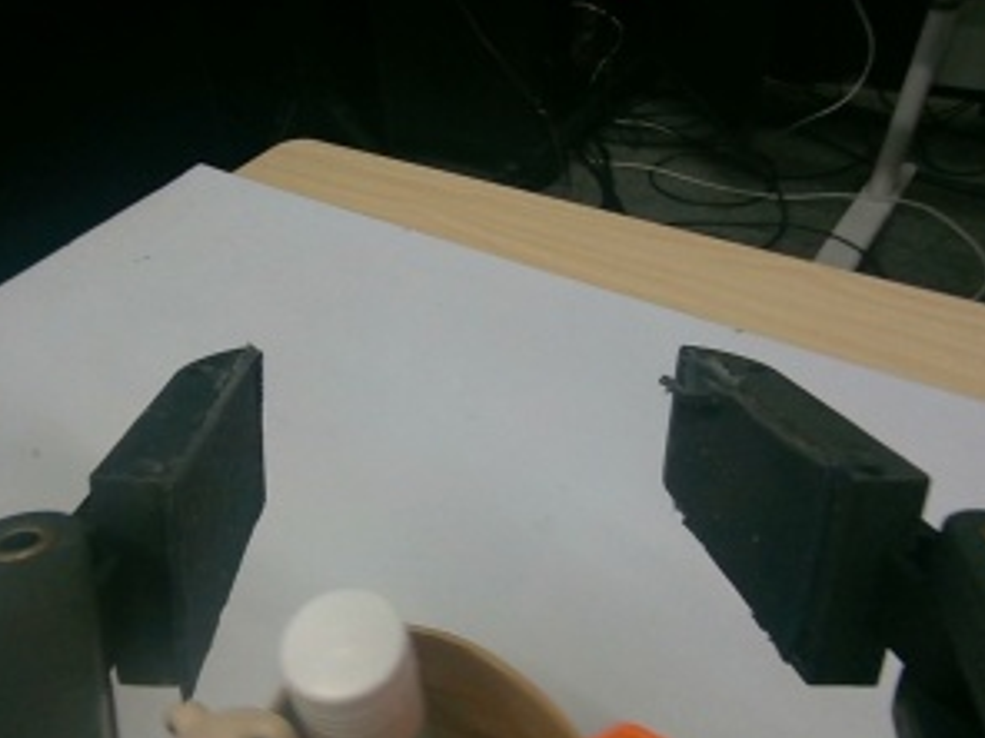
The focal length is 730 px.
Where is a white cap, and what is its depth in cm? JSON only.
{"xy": [347, 646], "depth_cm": 13.9}
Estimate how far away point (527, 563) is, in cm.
26.5
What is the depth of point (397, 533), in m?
0.28
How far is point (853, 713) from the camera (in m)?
0.21
